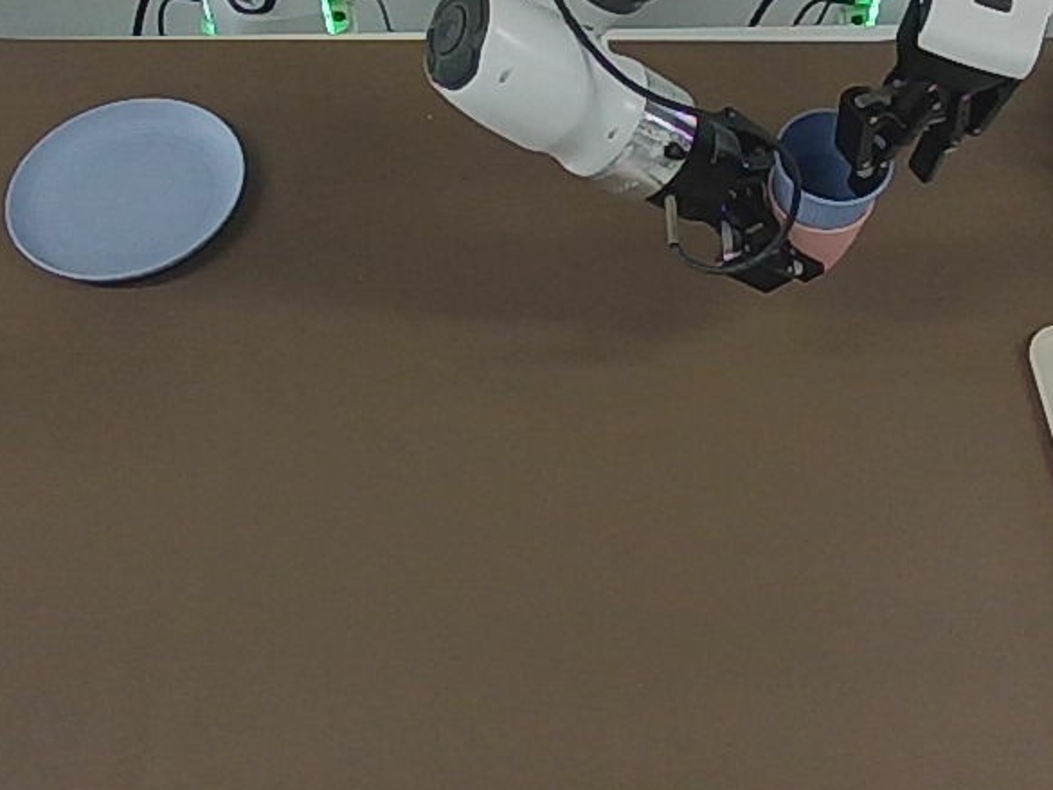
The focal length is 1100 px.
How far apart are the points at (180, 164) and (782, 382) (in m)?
0.64
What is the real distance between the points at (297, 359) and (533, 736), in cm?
39.0
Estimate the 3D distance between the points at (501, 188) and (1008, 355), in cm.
51.4
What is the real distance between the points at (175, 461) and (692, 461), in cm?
44.0
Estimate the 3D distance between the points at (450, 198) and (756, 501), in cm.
42.7
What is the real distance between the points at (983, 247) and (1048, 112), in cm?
21.1
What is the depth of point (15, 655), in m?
0.84
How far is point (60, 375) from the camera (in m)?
0.99
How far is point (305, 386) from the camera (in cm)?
98.6
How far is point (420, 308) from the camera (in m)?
1.04
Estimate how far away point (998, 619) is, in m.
0.88
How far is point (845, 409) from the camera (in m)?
0.98
